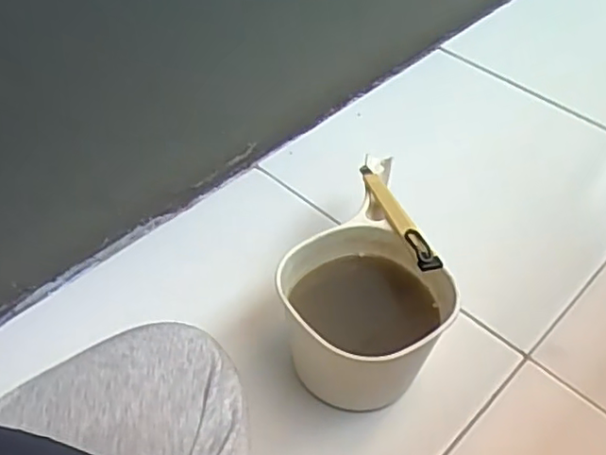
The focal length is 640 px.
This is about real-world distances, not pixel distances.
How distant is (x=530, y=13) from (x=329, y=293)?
818 millimetres

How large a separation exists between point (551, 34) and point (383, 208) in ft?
2.641

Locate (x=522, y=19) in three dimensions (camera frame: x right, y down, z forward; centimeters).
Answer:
(41.0, -38.9, 118.8)

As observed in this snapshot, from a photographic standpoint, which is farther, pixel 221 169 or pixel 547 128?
pixel 547 128

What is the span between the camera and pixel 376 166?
2.222ft

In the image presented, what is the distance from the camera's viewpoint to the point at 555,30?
3.984ft

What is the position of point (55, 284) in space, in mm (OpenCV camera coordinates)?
(-262, 60, 673)

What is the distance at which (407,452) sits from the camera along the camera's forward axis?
22.67 inches

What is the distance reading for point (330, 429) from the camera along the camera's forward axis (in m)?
0.592

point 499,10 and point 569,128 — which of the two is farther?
point 499,10

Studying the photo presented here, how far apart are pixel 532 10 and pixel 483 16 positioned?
0.418 feet

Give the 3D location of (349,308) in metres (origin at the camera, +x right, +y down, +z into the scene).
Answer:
(0.046, 0.080, 0.631)

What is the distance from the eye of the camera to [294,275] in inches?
23.88

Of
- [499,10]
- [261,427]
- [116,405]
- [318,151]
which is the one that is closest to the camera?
[116,405]

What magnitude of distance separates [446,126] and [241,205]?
0.372 meters

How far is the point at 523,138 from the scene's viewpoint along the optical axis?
37.81 inches

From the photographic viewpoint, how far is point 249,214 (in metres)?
0.777

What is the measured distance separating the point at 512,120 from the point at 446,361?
0.467 metres

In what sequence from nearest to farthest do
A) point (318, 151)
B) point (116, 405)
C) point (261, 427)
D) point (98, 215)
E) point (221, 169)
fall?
point (116, 405) → point (261, 427) → point (98, 215) → point (221, 169) → point (318, 151)

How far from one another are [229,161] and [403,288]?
0.958 ft

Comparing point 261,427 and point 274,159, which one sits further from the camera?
point 274,159

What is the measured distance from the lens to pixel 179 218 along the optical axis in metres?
0.757

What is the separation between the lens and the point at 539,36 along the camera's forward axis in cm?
122.7
